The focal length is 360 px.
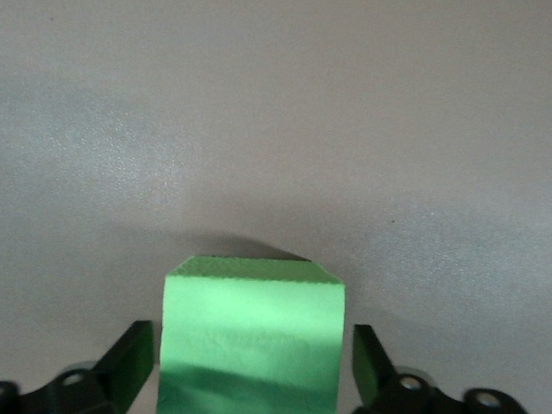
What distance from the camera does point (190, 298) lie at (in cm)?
11.4

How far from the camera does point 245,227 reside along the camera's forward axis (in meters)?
0.17

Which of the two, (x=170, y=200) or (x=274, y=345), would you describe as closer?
(x=274, y=345)

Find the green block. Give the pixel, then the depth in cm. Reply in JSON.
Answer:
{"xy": [251, 353], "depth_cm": 11.5}

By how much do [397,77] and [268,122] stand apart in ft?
0.22

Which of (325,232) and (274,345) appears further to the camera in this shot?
(325,232)

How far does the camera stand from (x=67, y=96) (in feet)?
0.55

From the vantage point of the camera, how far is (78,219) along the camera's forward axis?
0.17 metres

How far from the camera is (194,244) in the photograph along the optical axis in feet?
0.57

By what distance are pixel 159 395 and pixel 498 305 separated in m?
0.17

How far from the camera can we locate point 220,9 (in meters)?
0.17

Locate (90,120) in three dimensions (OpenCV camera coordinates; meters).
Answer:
(-0.088, -0.041, 0.168)

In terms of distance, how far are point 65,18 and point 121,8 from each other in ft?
0.09

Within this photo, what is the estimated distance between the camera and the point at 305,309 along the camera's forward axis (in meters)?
0.12

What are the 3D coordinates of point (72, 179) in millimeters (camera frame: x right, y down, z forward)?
(-96, -13, 169)

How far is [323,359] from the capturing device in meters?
0.12

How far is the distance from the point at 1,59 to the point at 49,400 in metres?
0.15
